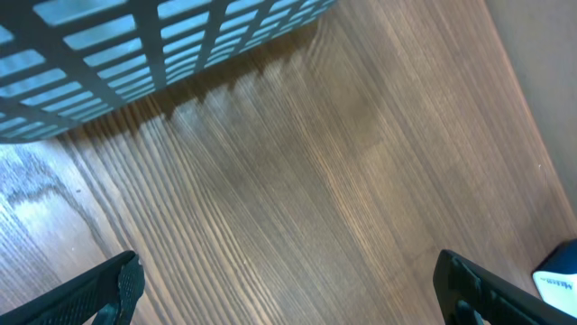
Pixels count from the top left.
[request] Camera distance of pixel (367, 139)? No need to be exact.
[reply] ~0.37 metres.
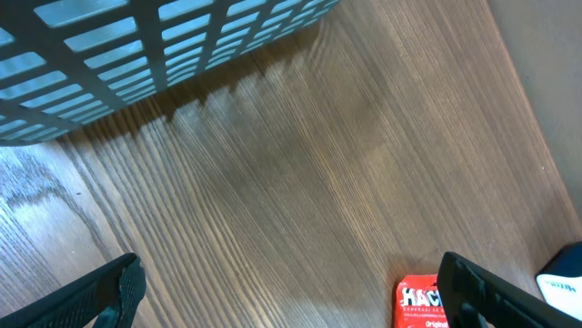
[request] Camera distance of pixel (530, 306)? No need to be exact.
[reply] ~0.06 metres.
